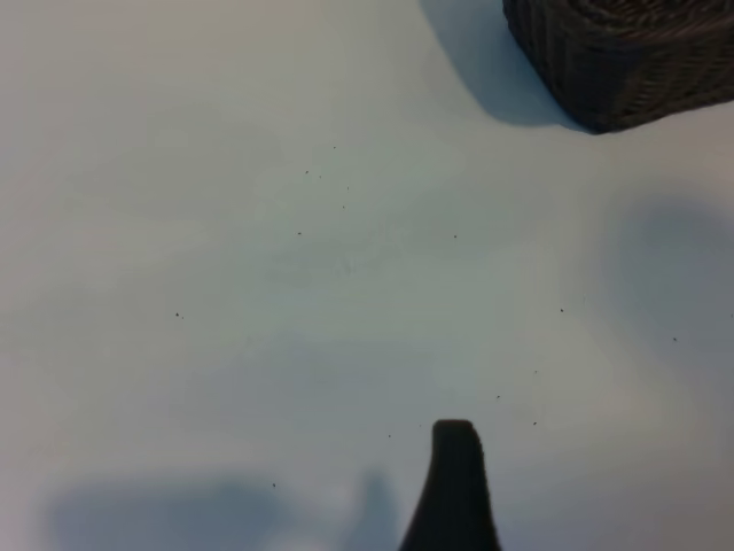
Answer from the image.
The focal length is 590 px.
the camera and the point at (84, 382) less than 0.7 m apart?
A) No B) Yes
B
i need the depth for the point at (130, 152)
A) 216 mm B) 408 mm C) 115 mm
B
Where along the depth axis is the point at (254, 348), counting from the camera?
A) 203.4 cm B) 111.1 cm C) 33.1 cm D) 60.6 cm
C
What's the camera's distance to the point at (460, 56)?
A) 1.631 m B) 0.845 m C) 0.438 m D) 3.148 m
C
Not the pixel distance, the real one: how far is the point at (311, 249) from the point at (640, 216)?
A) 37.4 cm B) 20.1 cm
B
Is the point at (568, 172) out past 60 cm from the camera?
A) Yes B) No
B
